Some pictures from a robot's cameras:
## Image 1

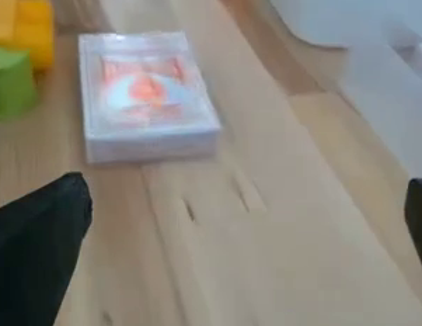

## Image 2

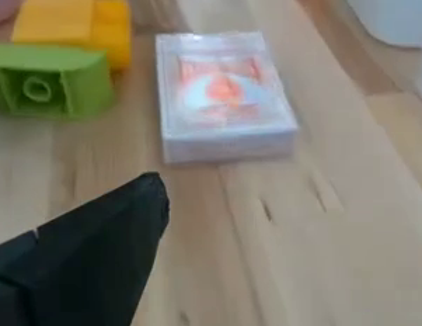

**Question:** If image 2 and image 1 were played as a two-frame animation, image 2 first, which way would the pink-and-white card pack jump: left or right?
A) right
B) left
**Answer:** B

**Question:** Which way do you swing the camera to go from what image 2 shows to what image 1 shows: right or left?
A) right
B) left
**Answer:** A

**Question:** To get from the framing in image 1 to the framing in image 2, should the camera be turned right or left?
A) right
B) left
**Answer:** B

